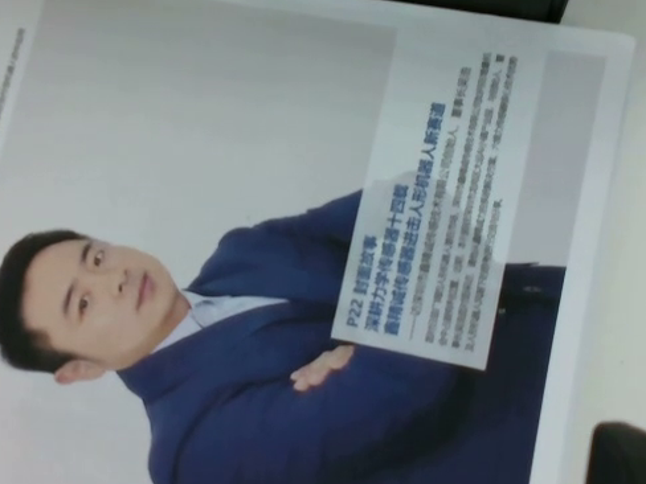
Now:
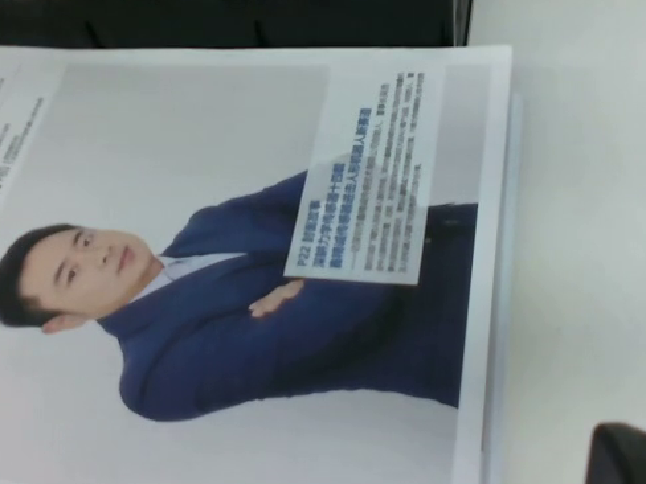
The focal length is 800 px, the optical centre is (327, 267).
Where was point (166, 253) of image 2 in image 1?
[192, 288]
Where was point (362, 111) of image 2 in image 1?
[433, 107]
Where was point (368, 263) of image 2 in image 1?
[430, 333]
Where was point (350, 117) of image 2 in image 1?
[418, 114]
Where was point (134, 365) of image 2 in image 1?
[162, 438]
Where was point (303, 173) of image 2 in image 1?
[357, 194]
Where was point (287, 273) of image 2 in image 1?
[335, 334]
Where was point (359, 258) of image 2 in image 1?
[419, 325]
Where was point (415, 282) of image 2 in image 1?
[482, 366]
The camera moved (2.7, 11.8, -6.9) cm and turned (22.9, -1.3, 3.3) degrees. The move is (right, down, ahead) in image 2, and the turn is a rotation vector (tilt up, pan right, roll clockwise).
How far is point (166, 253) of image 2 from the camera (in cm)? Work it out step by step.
Match in image 1: (192, 288)
Lens distortion: small
With the camera's turn undone = (192, 288) rotated by (-22.9, 1.3, -3.3) degrees = (210, 637)
Disparity in y = 637 - 253 = 384 px
Pixels from centre = 637 - 267 = 370 px
Depth = (focal length * move down - pixels from centre * move ahead) / disparity = (800 * 11.8 - 370 * (-6.9)) / 384 = (9440 - (-2553)) / 384 = 11993 / 384 = 31.2 cm
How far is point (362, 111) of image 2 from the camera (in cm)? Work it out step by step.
Match in image 1: (433, 107)
Lens distortion: small
With the camera's turn undone = (433, 107) rotated by (-22.9, 1.3, -3.3) degrees = (452, 424)
Disparity in y = 424 - 111 = 313 px
Pixels from centre = 424 - 267 = 157 px
Depth = (focal length * move down - pixels from centre * move ahead) / disparity = (800 * 11.8 - 157 * (-6.9)) / 313 = (9440 - (-1083.3)) / 313 = 10523.3 / 313 = 33.6 cm
